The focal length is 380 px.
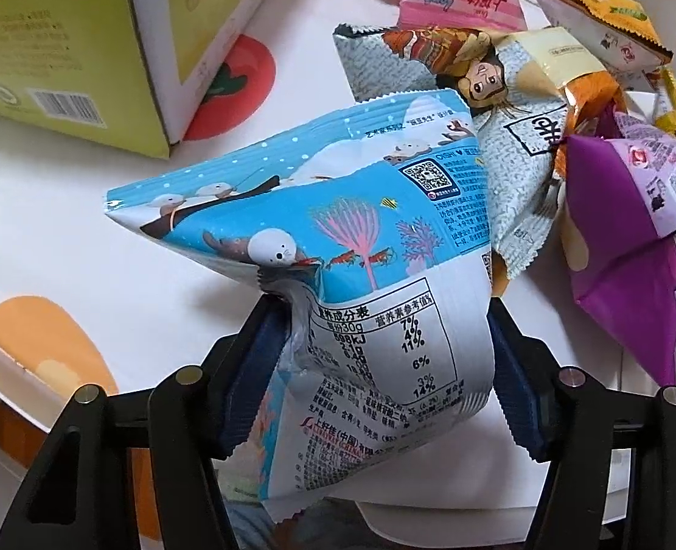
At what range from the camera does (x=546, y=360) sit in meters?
0.079

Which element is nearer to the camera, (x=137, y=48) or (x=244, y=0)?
(x=137, y=48)

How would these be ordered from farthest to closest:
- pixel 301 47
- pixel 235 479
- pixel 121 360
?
pixel 301 47
pixel 121 360
pixel 235 479

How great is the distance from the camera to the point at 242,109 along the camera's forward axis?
184mm

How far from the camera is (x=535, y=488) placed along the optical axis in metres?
0.155

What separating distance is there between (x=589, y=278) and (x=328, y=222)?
13.1 cm

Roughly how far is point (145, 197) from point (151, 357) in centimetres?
8.6

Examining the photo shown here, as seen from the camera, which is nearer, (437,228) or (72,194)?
(437,228)

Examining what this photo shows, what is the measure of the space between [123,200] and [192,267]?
0.249 feet

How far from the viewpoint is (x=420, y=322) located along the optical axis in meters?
0.088

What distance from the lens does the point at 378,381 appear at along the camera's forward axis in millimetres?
93

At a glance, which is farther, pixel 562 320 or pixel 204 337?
pixel 562 320

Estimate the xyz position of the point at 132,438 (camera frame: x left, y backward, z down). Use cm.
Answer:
(4.8, -7.2, 4.0)

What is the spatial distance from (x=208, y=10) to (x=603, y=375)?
284mm

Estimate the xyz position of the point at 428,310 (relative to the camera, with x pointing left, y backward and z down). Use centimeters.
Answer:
(-2.1, -8.8, 0.9)

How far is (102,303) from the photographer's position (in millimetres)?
148

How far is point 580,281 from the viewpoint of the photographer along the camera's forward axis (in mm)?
150

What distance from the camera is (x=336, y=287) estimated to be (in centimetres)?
8.4

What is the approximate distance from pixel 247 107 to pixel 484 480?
0.749ft

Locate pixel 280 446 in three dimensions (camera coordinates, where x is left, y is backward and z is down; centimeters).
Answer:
(1.9, -11.0, 5.5)

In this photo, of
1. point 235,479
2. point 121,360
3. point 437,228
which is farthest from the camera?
point 121,360

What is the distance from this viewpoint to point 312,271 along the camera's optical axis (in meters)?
0.085

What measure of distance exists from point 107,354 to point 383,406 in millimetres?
122
